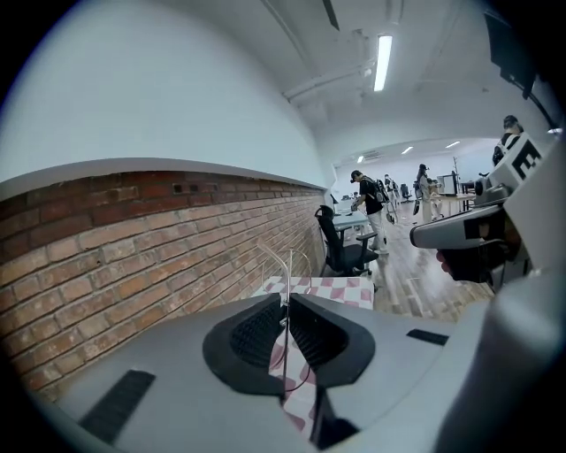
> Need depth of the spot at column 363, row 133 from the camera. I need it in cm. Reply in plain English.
The spot at column 363, row 133 has a depth from the camera of 237.4 centimeters.
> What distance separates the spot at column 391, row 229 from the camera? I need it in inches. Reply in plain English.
Relative to the camera, the spot at column 391, row 229 sits at a depth of 122.6 inches.
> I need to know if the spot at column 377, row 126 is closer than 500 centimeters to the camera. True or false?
true
